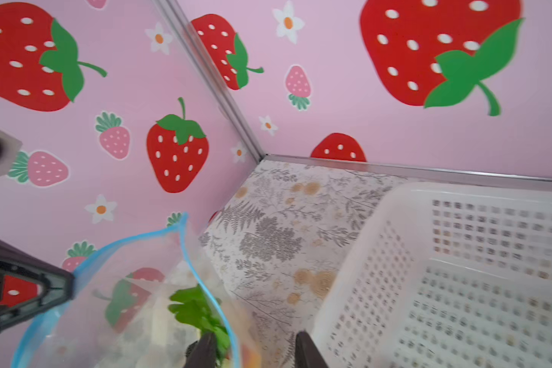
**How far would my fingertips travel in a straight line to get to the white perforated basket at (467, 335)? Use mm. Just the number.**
315

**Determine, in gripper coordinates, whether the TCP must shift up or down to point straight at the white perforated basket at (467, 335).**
down

